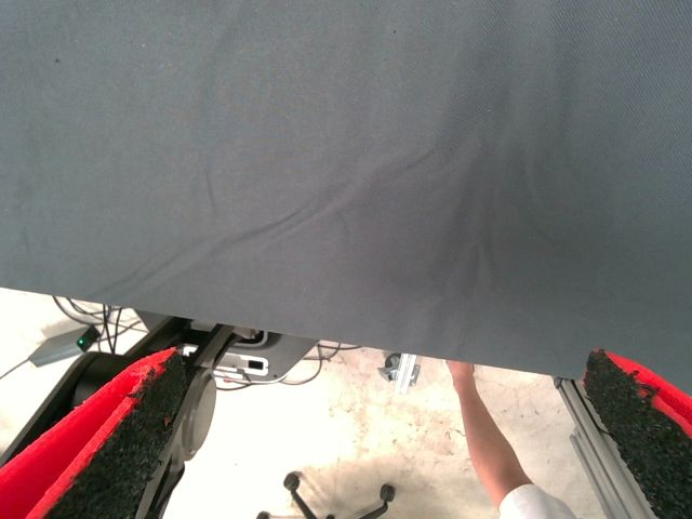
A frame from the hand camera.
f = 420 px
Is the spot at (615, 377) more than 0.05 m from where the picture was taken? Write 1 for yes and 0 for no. 1
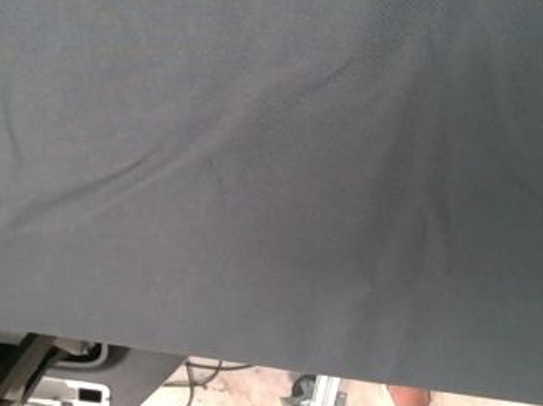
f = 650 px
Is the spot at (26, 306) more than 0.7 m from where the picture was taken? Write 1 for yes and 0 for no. 0
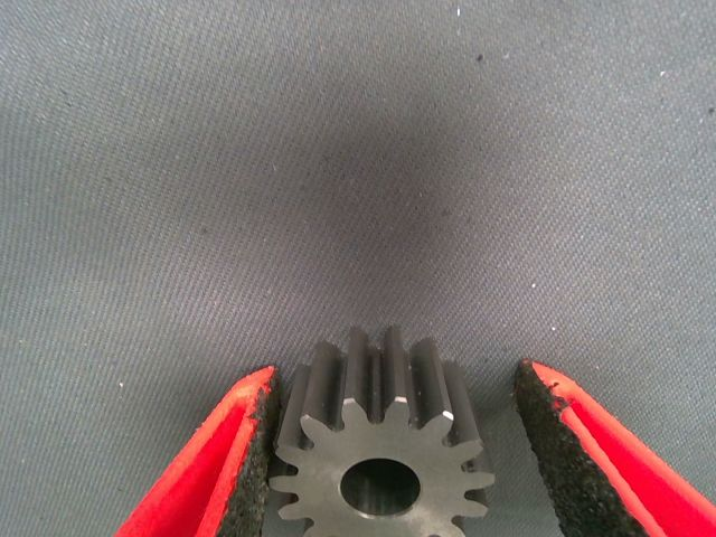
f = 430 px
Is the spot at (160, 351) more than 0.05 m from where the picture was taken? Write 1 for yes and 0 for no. 1
